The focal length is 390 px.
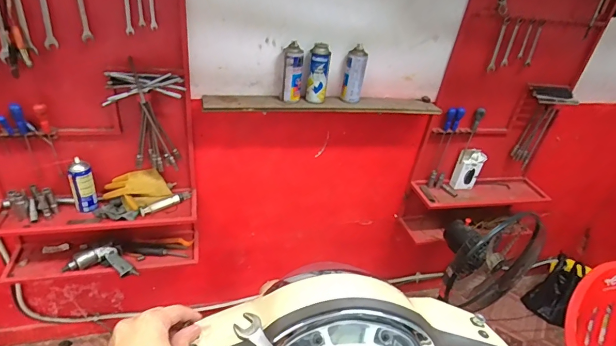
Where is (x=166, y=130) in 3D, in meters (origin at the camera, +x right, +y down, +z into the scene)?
(-0.449, -0.134, 1.237)

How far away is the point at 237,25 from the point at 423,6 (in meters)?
0.572

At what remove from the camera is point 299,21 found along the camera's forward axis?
1.148 metres

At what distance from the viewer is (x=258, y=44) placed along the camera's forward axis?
1.156 meters

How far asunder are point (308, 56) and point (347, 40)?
0.137 metres

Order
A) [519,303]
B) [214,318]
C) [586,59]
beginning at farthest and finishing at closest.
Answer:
[519,303]
[586,59]
[214,318]

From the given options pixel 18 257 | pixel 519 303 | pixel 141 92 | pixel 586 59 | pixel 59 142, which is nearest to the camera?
pixel 141 92

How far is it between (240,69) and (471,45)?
0.794 metres

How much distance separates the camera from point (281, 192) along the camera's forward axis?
1.501m

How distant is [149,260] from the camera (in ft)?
4.338

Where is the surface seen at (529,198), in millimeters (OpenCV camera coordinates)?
(903, 104, 1584)

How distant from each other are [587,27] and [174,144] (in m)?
1.496

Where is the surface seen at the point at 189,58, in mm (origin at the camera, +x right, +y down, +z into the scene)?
(-339, -330, 1116)

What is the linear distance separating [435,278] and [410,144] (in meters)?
0.778

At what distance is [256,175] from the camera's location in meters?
1.444

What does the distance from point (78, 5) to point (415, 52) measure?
970mm

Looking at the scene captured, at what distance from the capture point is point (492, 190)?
1.660 m

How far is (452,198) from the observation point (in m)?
1.571

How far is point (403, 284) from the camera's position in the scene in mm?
1917

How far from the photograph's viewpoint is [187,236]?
1.415m

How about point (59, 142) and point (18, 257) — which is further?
point (18, 257)

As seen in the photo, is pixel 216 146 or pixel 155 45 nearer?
pixel 155 45

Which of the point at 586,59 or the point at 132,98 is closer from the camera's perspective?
the point at 132,98
